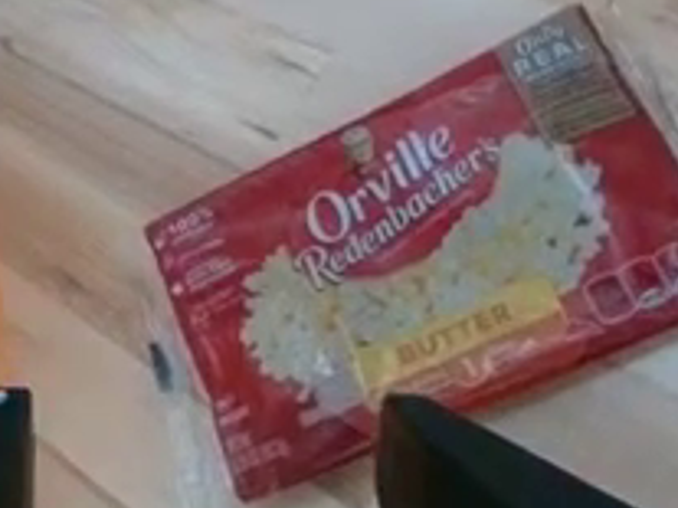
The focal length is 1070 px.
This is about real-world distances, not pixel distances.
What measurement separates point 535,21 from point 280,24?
92mm

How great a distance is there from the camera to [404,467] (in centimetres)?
10.1

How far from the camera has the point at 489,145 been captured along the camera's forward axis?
352mm

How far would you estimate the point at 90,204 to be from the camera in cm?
40.8

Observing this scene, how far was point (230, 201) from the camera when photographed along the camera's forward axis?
37.1 cm

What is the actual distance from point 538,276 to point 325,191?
0.241 feet

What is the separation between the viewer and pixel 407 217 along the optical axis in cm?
35.3

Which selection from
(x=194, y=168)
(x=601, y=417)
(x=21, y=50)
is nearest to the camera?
(x=601, y=417)

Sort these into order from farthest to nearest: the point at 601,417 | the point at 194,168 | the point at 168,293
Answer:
the point at 194,168 > the point at 168,293 > the point at 601,417

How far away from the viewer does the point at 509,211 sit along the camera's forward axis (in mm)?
344

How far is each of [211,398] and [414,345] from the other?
67 millimetres

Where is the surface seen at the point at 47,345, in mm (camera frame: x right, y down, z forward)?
(-110, 35, 394)

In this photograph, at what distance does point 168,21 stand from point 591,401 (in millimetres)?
214

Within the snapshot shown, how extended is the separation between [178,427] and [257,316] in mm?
46

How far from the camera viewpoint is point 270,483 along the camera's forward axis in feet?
1.101

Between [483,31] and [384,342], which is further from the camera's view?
[483,31]

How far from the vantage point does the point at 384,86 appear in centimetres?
38.8

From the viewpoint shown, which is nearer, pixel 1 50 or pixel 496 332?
pixel 496 332

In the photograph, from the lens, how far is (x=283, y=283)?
356 millimetres

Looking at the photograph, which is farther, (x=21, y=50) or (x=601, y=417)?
(x=21, y=50)

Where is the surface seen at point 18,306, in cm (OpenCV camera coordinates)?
(-12.4, 2.0, 40.2)

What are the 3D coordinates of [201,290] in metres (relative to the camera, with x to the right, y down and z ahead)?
(-0.047, 0.012, 0.362)

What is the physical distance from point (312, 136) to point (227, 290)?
2.66 inches
